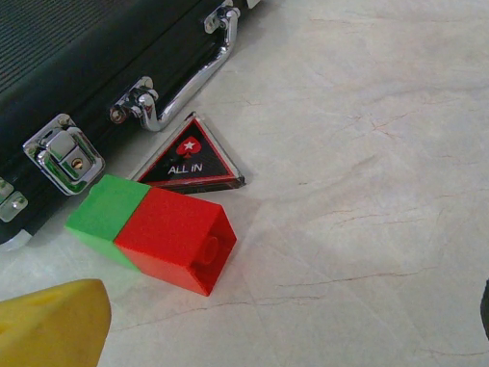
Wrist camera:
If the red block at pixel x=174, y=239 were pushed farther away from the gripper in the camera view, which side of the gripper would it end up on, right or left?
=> left
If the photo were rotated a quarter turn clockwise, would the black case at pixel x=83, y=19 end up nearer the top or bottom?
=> top
